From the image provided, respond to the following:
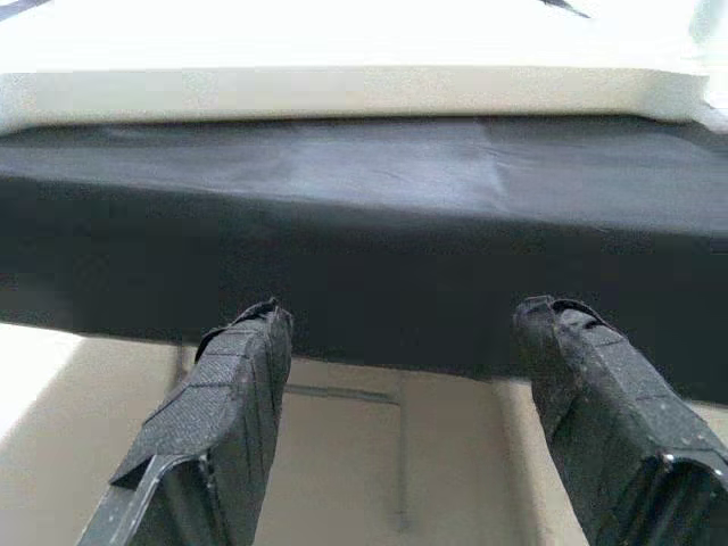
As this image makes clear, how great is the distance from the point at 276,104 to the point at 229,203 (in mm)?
110

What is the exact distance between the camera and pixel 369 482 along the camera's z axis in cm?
79.1

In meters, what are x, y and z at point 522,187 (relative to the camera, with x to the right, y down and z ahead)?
(0.083, -0.045, 0.249)

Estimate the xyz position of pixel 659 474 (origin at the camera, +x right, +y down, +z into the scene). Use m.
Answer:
(0.038, 0.026, 0.060)

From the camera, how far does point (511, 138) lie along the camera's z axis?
307 millimetres

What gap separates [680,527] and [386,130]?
281mm

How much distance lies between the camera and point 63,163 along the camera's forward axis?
0.254 metres

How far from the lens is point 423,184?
0.812 ft

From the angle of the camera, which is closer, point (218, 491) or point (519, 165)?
point (218, 491)

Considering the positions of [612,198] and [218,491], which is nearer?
[218,491]

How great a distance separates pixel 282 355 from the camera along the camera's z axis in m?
0.097

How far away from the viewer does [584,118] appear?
344mm

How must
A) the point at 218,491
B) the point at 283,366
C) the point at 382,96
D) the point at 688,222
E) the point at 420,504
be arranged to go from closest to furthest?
1. the point at 218,491
2. the point at 283,366
3. the point at 688,222
4. the point at 382,96
5. the point at 420,504

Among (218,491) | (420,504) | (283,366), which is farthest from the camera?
(420,504)

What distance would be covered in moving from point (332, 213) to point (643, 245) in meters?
0.148

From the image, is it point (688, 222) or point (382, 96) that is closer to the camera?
point (688, 222)

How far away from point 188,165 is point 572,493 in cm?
24.3

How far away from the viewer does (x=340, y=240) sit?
0.230 meters

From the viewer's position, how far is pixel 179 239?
0.800 feet

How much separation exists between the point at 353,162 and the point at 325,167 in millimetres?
17

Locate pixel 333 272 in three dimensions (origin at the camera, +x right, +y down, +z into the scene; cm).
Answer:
(-1.7, 0.1, 23.9)

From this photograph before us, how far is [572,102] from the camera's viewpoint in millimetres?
336

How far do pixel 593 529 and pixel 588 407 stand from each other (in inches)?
0.77
